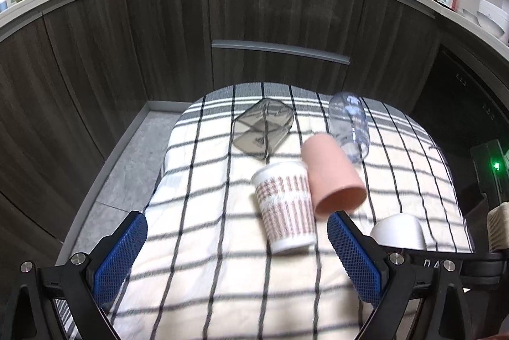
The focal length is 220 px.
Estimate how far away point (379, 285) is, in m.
0.055
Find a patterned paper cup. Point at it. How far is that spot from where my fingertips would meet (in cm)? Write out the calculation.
Where the fingertips would meet: pixel (236, 207), depth ≈ 13.1 cm
Patterned paper cup: pixel (282, 184), depth ≈ 23.1 cm
Ahead = object depth - fingertip depth = 23.1 - 13.1 = 10.0 cm
Right of the fingertips ≈ 4.9 cm
Down from the fingertips ≈ 0.2 cm
Total distance = √(ahead² + right² + down²) = √(10.0² + 4.9² + 0.2²) = 11.1 cm
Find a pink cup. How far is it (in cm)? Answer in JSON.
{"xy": [337, 187], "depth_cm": 22.1}
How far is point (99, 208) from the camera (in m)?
0.776
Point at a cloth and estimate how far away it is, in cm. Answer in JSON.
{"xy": [204, 298], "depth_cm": 19.7}
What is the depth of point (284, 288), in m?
0.207
